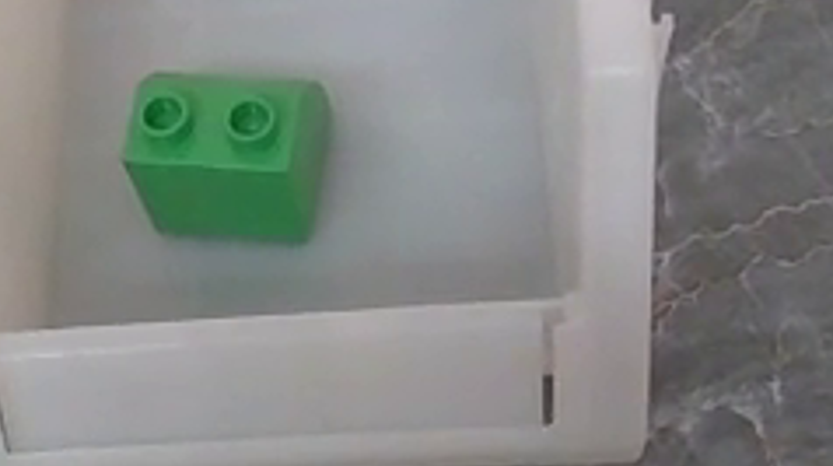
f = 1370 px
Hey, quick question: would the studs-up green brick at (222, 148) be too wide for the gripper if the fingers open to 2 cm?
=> Yes
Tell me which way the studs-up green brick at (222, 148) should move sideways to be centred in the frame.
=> Right
